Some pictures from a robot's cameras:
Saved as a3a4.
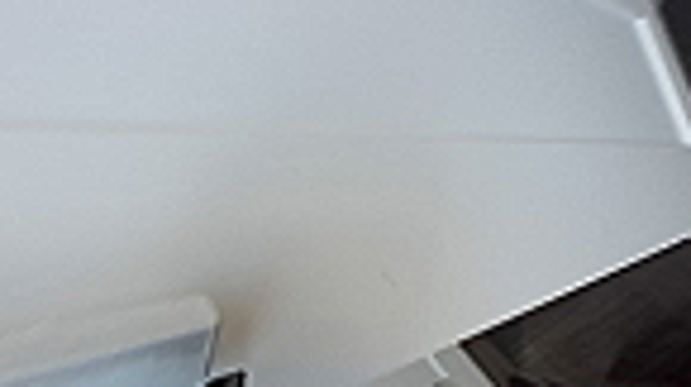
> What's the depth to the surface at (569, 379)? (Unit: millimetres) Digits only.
878
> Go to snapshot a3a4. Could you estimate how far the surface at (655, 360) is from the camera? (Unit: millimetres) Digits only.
770
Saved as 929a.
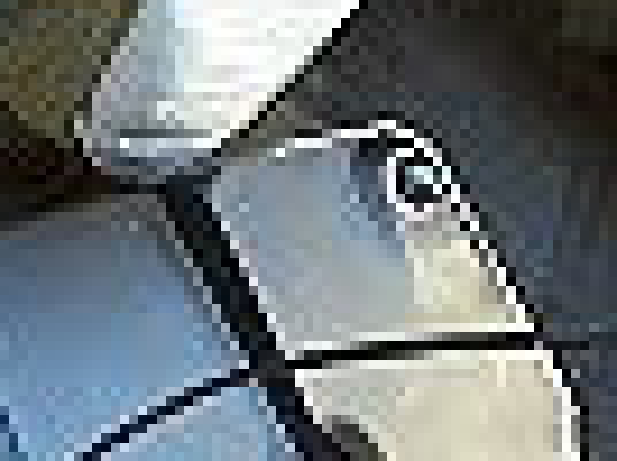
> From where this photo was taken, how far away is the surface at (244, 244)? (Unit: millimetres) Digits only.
588
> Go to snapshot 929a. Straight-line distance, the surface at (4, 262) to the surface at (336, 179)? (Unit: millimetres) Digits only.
264
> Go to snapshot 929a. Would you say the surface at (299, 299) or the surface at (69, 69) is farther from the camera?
surface at (69, 69)
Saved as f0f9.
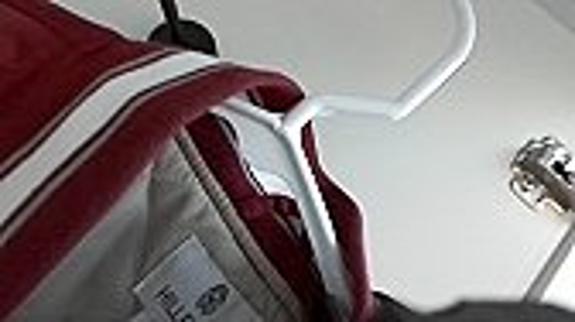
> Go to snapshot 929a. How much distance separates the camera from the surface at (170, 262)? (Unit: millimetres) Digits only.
586
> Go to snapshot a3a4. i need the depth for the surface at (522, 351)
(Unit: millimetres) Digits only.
942
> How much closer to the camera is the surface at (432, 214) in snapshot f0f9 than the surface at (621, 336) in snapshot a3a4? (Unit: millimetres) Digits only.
590
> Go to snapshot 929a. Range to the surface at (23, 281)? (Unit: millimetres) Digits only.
522
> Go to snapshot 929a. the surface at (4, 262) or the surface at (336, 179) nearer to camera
surface at (4, 262)
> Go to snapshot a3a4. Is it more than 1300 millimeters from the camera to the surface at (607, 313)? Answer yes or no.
no
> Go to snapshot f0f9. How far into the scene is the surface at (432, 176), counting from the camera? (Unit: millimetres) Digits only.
218
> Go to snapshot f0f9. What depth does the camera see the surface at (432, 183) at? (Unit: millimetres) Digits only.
217
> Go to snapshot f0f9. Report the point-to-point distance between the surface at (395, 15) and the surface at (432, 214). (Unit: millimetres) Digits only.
157
